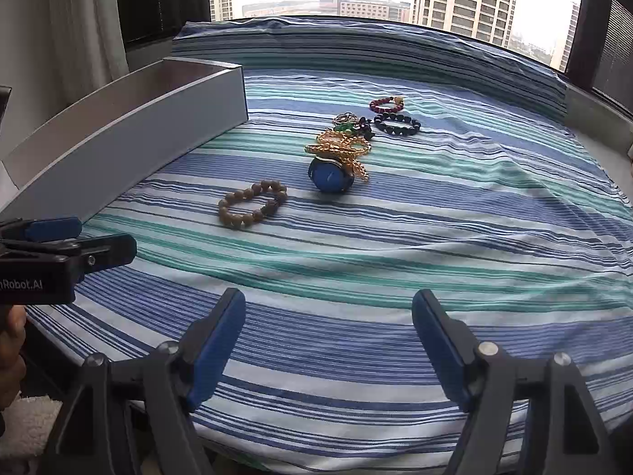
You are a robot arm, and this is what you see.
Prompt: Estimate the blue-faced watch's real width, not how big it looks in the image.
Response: 5.2 cm

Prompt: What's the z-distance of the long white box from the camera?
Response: 27.6 cm

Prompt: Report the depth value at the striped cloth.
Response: 27.1 cm

